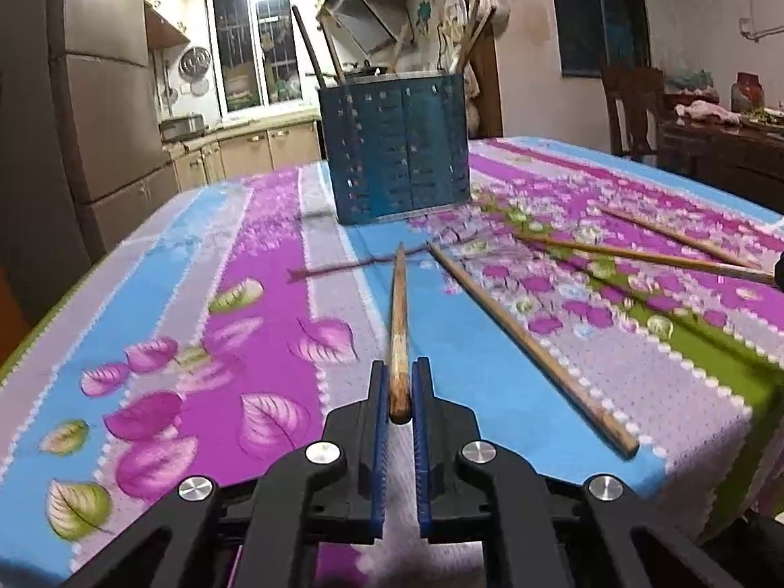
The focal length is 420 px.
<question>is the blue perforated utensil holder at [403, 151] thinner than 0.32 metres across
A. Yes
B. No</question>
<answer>A</answer>
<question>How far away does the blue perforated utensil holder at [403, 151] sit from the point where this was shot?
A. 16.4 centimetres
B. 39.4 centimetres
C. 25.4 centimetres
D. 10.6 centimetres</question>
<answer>B</answer>
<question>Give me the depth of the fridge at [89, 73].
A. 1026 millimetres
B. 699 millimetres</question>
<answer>B</answer>
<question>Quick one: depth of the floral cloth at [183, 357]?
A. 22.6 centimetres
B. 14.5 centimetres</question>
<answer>A</answer>
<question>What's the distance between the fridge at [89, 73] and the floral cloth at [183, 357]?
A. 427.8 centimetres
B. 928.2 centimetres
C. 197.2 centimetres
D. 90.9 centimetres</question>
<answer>D</answer>
